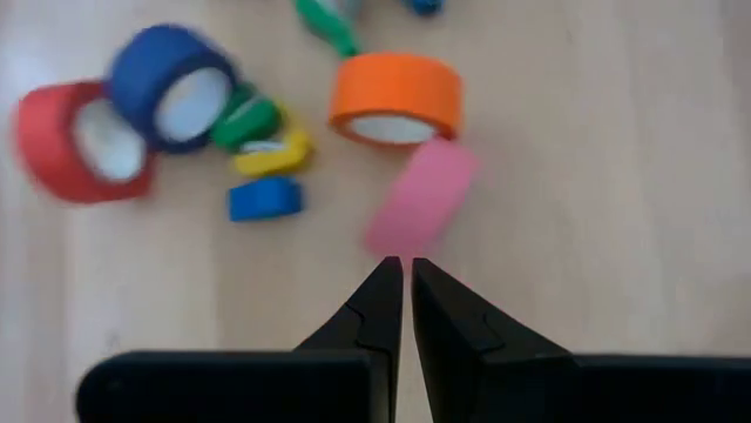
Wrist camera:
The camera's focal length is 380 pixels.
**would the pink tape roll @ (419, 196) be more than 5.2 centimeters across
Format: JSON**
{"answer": false}

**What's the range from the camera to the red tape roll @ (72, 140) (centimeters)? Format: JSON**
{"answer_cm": 17.4}

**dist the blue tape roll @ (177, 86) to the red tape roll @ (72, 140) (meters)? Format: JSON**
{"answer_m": 0.053}

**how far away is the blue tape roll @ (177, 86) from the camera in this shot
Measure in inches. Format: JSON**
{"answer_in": 7.4}

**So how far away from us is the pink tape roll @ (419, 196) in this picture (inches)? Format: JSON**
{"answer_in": 5.8}

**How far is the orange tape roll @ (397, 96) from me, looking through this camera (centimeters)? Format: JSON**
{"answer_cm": 15.6}

